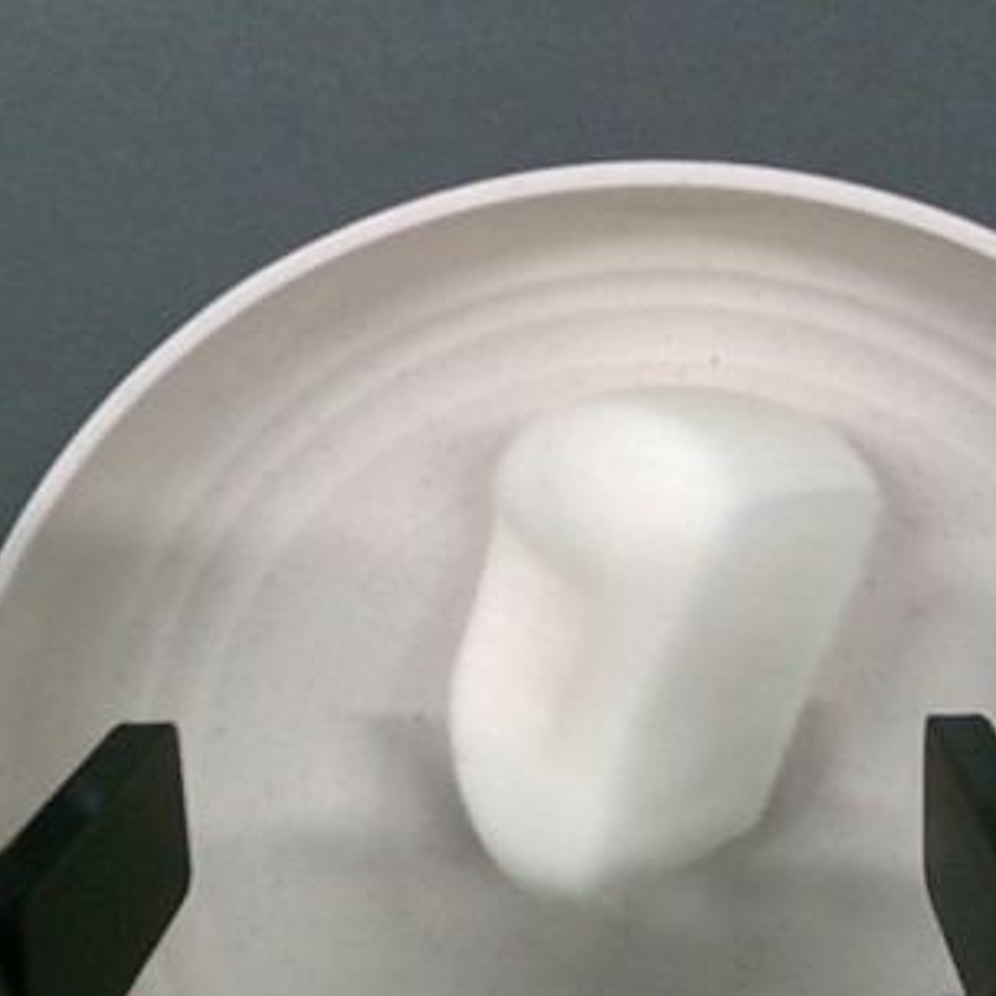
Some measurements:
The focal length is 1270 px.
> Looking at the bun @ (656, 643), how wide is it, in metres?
~0.050 m.
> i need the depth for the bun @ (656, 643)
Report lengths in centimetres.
~17.3 cm.
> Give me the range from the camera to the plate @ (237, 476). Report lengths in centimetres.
~17.9 cm.
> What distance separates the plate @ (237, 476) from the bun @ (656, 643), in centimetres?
~6.3 cm.
